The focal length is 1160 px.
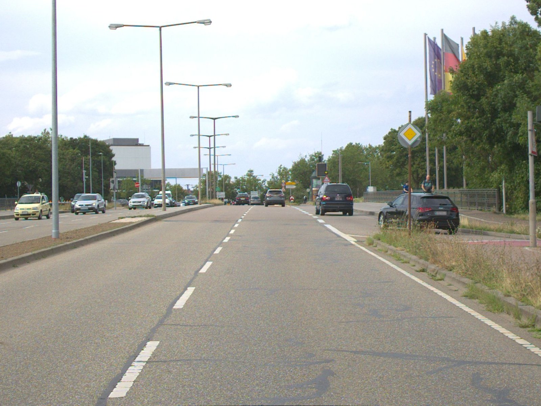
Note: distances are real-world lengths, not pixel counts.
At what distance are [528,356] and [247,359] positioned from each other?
260 centimetres

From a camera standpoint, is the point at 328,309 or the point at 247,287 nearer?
the point at 328,309

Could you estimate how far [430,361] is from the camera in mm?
10290

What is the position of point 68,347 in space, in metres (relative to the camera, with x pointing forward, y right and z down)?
(10.98, -1.92, 1.36)

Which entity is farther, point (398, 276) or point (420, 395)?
point (398, 276)

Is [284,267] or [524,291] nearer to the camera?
[524,291]

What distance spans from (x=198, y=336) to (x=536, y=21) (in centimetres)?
3873

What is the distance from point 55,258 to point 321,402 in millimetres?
16025

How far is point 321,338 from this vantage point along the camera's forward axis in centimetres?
1169

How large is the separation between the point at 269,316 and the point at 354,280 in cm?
502

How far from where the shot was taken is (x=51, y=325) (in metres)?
12.7

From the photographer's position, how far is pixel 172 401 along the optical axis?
27.0 ft

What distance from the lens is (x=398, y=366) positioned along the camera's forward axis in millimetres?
9988

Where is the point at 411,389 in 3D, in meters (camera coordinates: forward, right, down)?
(8.92, 1.08, 1.42)

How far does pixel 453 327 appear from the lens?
12.8 meters

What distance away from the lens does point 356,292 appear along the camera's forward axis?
16.5 m

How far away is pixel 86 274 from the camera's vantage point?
19.8m

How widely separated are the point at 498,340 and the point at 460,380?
248 centimetres

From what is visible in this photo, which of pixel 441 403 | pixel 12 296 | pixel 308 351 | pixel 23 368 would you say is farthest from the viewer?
pixel 12 296

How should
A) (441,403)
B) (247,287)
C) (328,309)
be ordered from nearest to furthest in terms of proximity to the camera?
(441,403) < (328,309) < (247,287)

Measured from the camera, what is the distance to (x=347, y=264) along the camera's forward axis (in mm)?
22300

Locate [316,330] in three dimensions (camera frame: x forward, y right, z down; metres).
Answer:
(12.30, 0.49, 1.35)

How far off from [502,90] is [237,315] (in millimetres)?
36460
